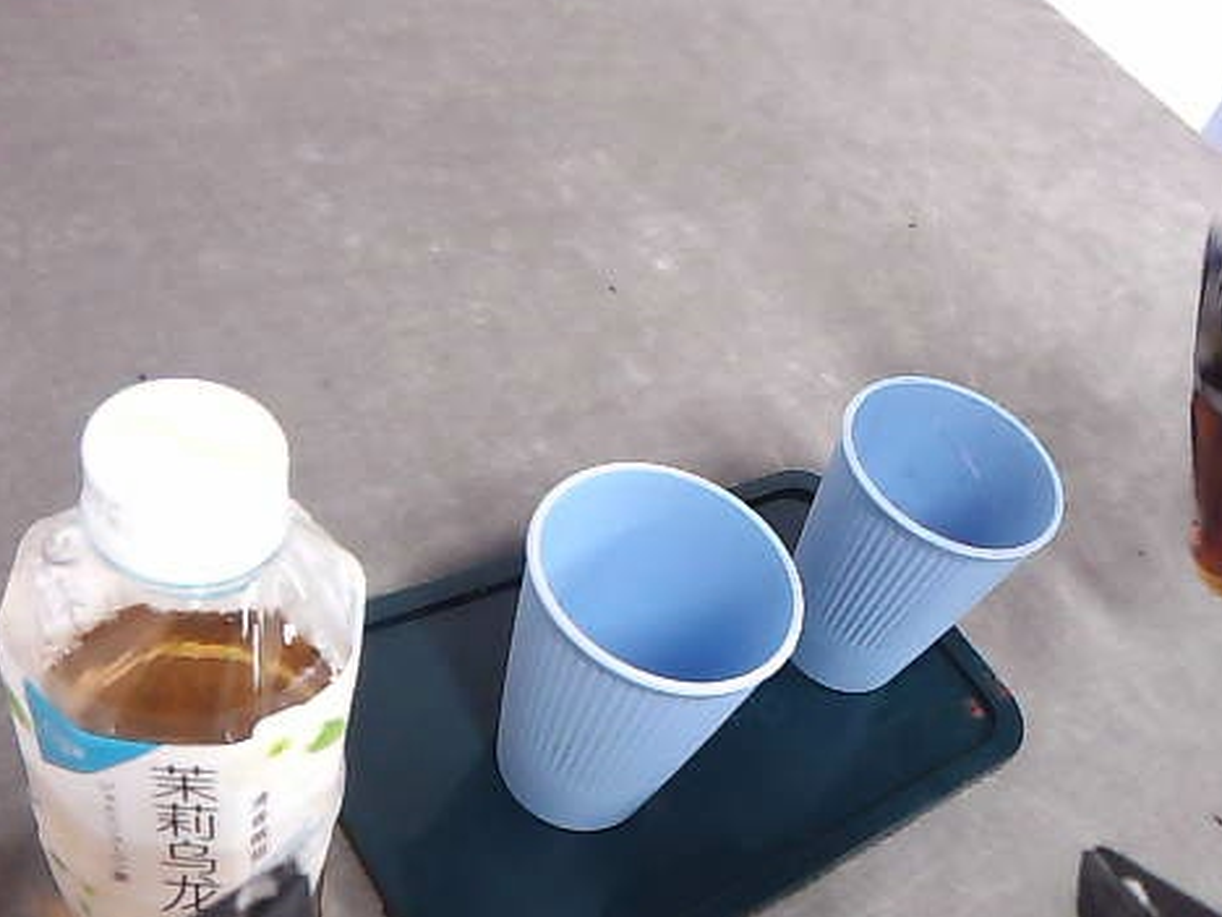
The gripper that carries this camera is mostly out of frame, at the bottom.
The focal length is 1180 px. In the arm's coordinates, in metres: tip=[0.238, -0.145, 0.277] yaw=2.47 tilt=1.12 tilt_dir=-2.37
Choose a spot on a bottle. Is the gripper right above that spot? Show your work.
Bottle: pixel (176, 630)
Going straight down, the gripper lands: below the picture
Offset right in the picture: about -0.076 m
Offset up in the picture: about 0.071 m
Picture right, in the arm's axes = (cos(yaw), sin(yaw)) = (cos(2.47), sin(2.47)) = (-0.783, 0.622)
Picture up, in the arm's axes = (-sin(yaw), cos(yaw)) = (-0.622, -0.783)
Move = offset right * picture right + offset up * picture up = -0.076 * (-0.783, 0.622) + 0.071 * (-0.622, -0.783) = (0.015, -0.103) m
New position = tip + move = (0.238, -0.145) + (0.015, -0.103) = (0.253, -0.248) m
Length of the move = sqrt(0.015^2 + (-0.103)^2) = 0.104 m
Lined up (within 0.02 m)? 0.104 >= 0.02, so no
